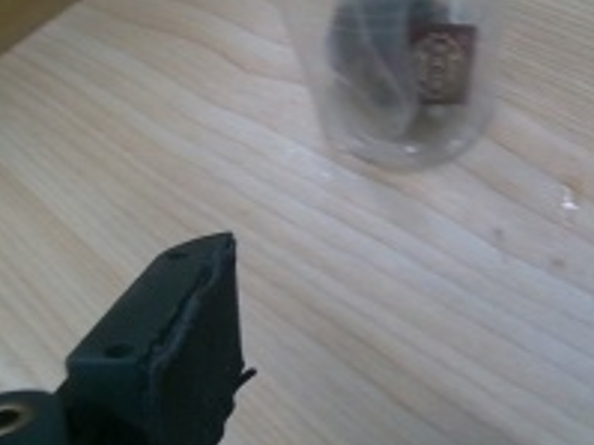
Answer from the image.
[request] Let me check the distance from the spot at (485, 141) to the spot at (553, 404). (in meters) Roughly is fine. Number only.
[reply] 0.07
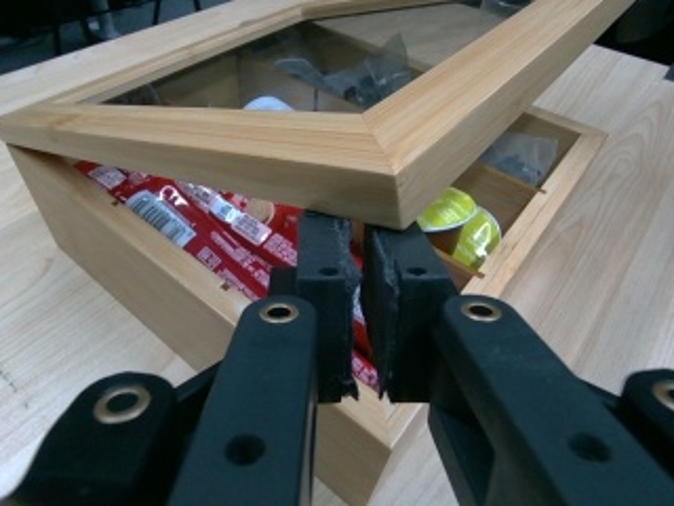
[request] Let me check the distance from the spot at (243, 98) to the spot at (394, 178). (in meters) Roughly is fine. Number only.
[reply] 0.25
